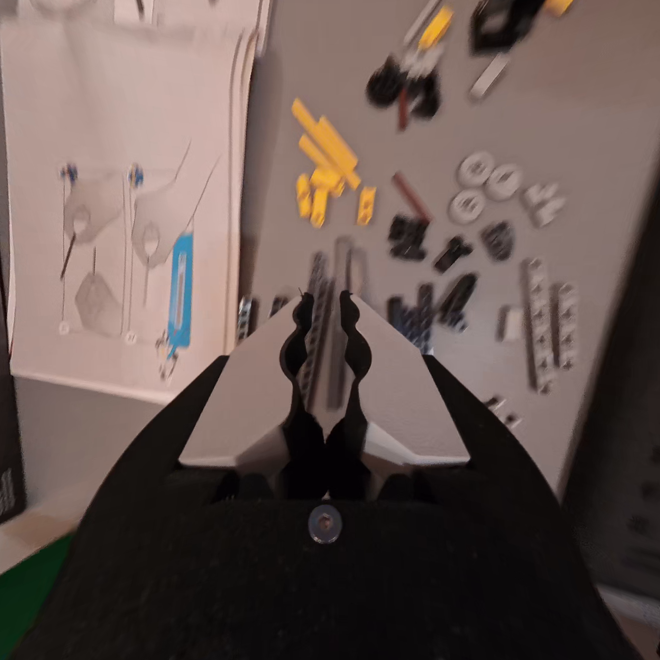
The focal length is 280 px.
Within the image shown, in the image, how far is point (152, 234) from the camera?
0.669 ft

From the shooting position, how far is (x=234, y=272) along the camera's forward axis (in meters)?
0.194

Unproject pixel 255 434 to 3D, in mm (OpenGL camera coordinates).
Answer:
(-18, -26, -69)

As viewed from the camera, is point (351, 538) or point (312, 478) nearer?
point (351, 538)

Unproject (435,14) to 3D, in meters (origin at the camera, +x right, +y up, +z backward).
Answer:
(0.068, 0.203, -0.180)

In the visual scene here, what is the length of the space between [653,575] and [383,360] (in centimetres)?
23.0

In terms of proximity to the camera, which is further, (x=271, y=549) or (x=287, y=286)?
(x=287, y=286)

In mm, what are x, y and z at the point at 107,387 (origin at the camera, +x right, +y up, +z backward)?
(-177, -46, -221)

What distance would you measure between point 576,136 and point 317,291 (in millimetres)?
189

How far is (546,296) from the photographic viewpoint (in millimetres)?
177

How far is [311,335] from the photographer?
195mm

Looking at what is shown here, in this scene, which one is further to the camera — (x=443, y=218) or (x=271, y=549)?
(x=443, y=218)

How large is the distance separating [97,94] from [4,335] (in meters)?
0.198

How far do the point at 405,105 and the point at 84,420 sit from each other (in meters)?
0.335

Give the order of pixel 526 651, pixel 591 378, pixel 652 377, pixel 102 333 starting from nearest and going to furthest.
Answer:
pixel 526 651
pixel 652 377
pixel 591 378
pixel 102 333

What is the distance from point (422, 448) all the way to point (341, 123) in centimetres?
21.0

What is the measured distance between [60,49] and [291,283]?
232 mm

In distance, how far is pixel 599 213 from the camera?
0.578ft

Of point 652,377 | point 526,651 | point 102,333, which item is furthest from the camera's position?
point 102,333

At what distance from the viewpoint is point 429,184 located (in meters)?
0.186

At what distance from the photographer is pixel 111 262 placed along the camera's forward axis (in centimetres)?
21.3

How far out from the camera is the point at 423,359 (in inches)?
3.73

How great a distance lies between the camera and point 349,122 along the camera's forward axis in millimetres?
190
